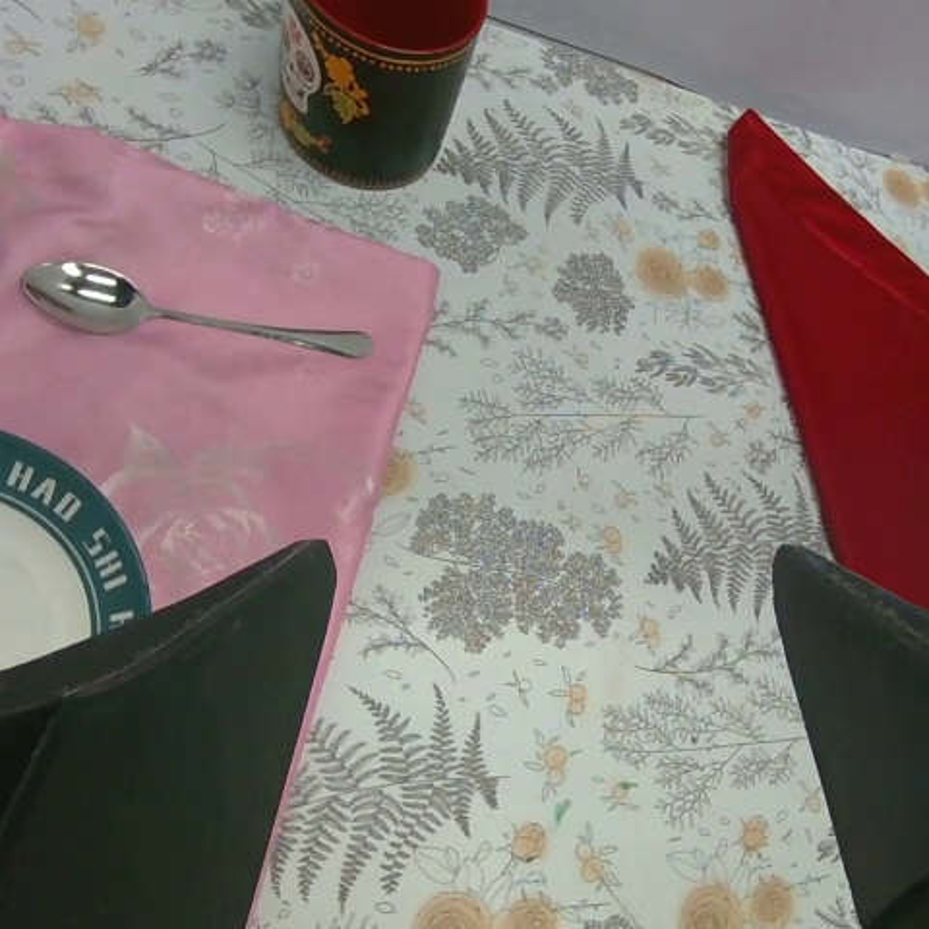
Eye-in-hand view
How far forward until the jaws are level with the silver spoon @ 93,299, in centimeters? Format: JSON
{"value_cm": 22.0}

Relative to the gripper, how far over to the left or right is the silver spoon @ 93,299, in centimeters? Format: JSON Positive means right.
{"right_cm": -23.0}

